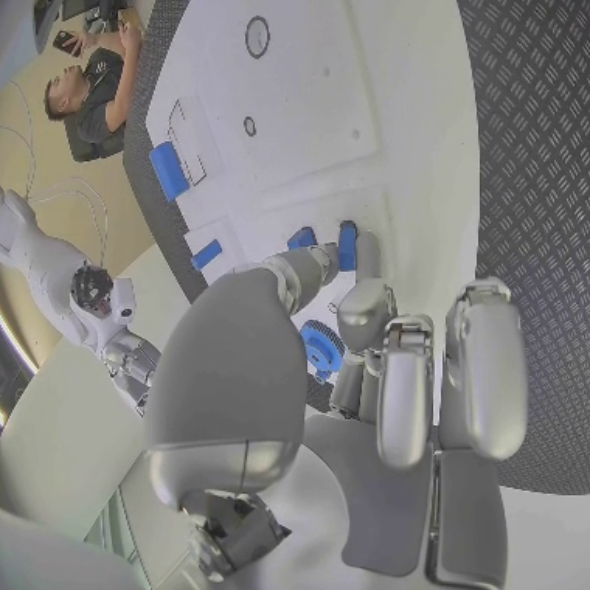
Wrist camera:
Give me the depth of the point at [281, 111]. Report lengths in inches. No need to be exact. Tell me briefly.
From where the picture was taken, the point at [281, 111] is about 5 in away.
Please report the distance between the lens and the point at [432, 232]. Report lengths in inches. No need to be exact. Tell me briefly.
The point at [432, 232] lies at roughly 4 in from the camera.
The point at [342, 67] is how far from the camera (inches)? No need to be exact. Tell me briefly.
The distance from the camera to the point at [342, 67] is 3 in.
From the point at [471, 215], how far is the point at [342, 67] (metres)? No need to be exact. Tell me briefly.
Going straight from the point at [471, 215] to the point at [342, 67] covers 0.09 m.
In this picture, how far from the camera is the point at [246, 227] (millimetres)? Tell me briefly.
The point at [246, 227] sits 204 mm from the camera.
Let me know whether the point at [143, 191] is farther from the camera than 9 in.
Yes.
